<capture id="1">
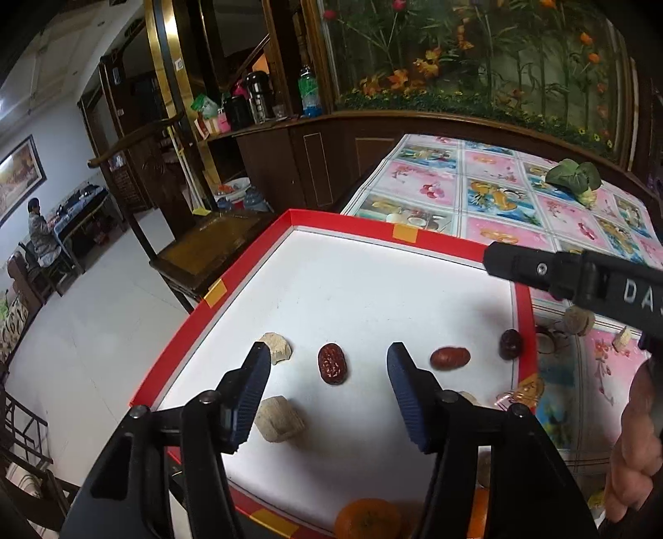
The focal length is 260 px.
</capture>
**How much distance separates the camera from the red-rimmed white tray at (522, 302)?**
Around 173 mm.

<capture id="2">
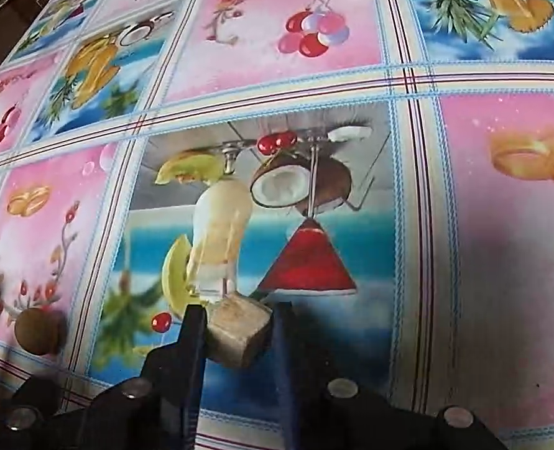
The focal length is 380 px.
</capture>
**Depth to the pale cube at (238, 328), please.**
111 mm or so.

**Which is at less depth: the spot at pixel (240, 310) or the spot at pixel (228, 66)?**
The closer one is the spot at pixel (240, 310).

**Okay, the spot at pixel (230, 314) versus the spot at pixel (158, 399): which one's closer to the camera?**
The spot at pixel (158, 399) is closer.

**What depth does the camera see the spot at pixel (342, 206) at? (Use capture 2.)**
139 mm.

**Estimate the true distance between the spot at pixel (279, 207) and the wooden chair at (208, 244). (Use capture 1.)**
Close to 868 mm.

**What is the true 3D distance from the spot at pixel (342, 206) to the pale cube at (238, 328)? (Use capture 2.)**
About 59 mm.

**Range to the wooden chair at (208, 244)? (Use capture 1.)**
About 862 mm.

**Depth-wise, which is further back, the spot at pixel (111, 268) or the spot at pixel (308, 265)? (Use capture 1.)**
The more distant is the spot at pixel (111, 268).

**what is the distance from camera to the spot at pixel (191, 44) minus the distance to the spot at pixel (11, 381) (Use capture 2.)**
About 67 mm further away.

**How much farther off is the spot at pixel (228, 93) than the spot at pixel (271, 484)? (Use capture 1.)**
It's 1343 mm farther away.

